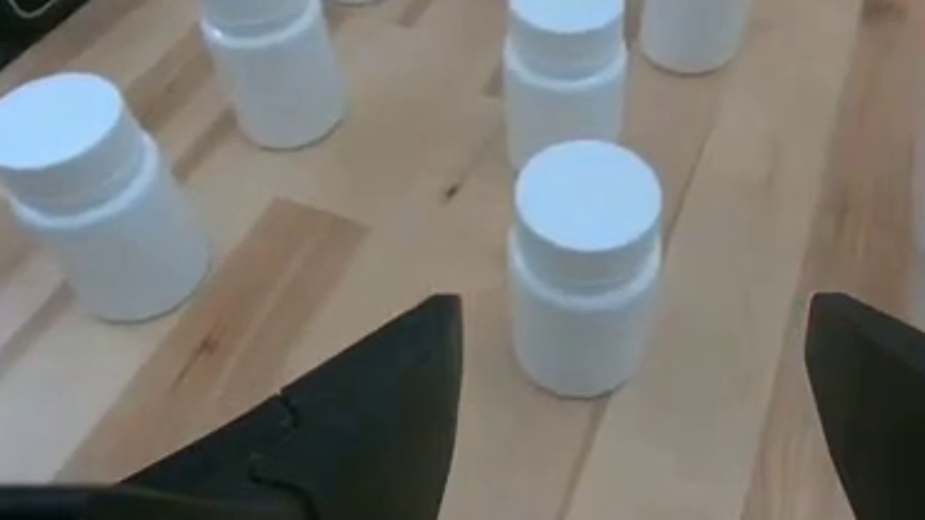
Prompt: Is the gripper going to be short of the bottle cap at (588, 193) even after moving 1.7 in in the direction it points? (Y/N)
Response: Y

